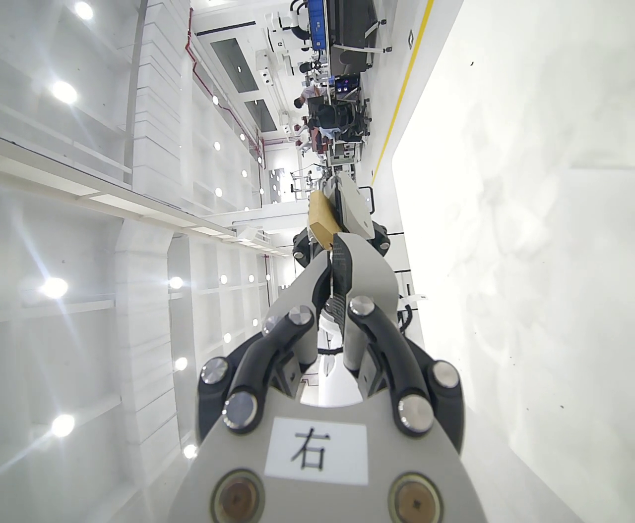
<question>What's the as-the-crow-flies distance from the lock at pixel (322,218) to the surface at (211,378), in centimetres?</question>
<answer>~14.2 centimetres.</answer>
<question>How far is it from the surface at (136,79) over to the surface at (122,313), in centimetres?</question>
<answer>~369.1 centimetres.</answer>
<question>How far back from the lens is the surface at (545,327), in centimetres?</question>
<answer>~23.3 centimetres.</answer>
